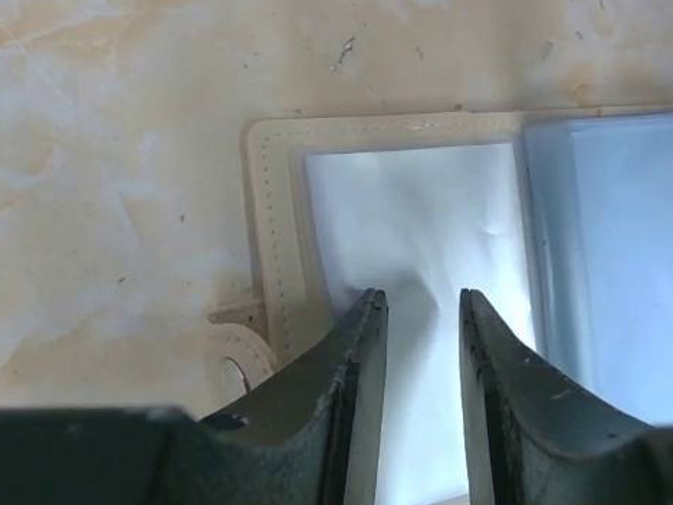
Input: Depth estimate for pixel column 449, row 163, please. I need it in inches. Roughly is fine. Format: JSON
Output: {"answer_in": 6}
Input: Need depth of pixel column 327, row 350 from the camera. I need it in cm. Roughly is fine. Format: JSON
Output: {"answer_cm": 11}
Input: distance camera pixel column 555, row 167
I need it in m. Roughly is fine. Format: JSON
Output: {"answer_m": 0.16}
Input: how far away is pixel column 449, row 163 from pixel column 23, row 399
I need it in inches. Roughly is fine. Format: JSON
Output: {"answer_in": 4}
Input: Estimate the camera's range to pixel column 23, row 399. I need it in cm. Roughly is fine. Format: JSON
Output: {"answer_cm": 14}
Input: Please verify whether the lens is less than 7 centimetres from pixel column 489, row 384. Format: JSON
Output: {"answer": false}
